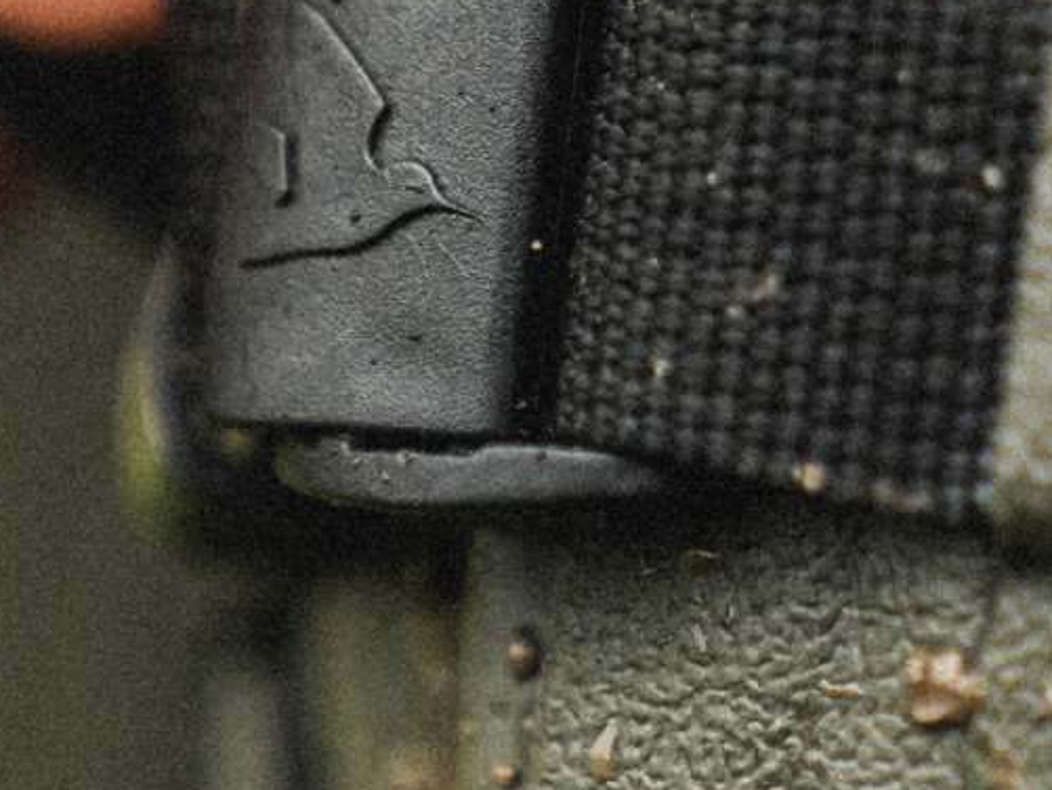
Give me the depth of the black buckle near 433,156. (Unit: centimetres) Answer in a sentence.
Relative to the camera, the black buckle near 433,156 sits at a depth of 13.7 centimetres.
Give me the depth of the woven nylon webbing near 803,225. (Unit: centimetres) Answer in a sentence.
The woven nylon webbing near 803,225 lies at roughly 13.5 centimetres from the camera.
Estimate depth: the black webbing strap near 649,177. (Unit: centimetres) Answer in a sentence.
The distance from the camera to the black webbing strap near 649,177 is 13.7 centimetres.
Camera-to-surface at 639,629 range, in centimetres? Answer in a sentence.
The surface at 639,629 appears at a camera distance of 14.0 centimetres.
Distance of the woven nylon webbing near 803,225 relative to the black buckle near 433,156, in centimetres? Answer in a sentence.
The black buckle near 433,156 and the woven nylon webbing near 803,225 sit about 1.4 centimetres from each other.
Does the surface at 675,534 sit beyond the 20 centimetres mark from the camera? Reply YES or NO.
NO
Checking: how far is the surface at 1040,217 from my camera right now, in centimetres? Answer in a sentence.
From where the picture was taken, the surface at 1040,217 is about 13.1 centimetres away.
Can you tell if the surface at 544,305 is more than 20 centimetres away from the camera? Reply YES or NO.
NO
